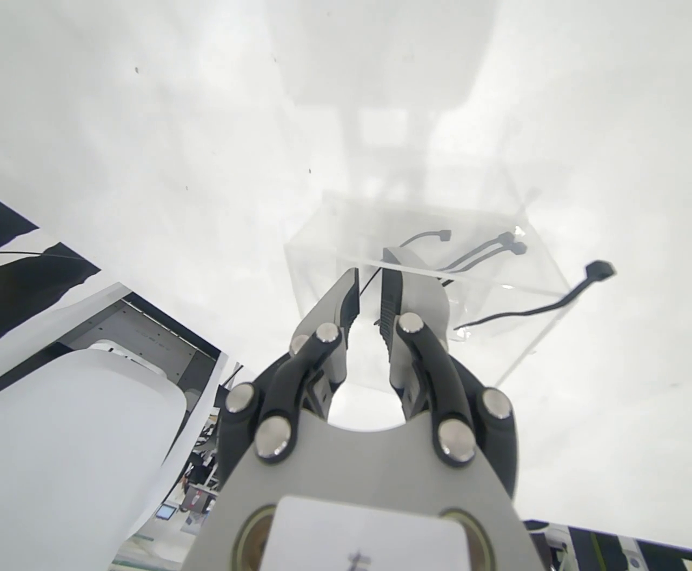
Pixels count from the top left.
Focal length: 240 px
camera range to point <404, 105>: 86mm
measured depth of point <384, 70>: 81mm
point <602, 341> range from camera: 127mm
